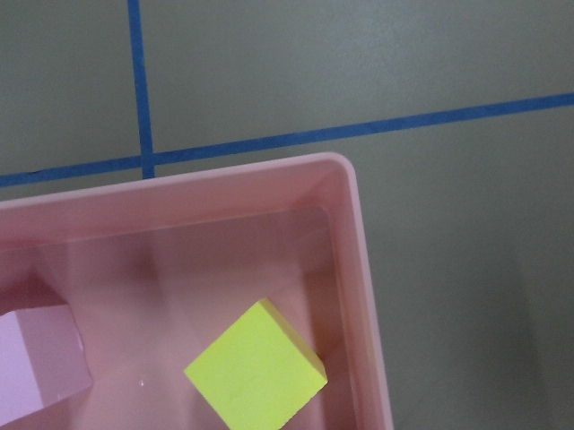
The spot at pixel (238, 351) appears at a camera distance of 24.9cm.
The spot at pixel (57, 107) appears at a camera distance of 34.7cm.
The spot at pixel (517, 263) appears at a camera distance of 31.1cm.
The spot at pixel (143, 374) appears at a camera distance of 30.7cm.
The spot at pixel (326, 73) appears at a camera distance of 34.0cm.
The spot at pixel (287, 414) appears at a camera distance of 24.2cm.
